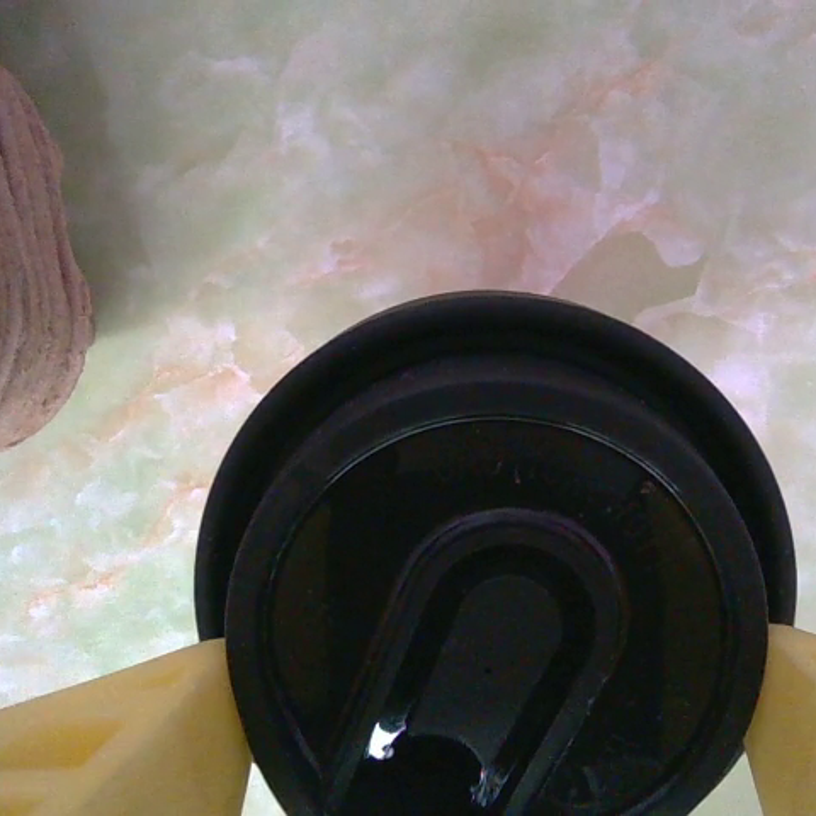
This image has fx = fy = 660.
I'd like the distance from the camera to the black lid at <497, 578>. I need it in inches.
about 3.2in
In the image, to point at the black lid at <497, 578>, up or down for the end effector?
up
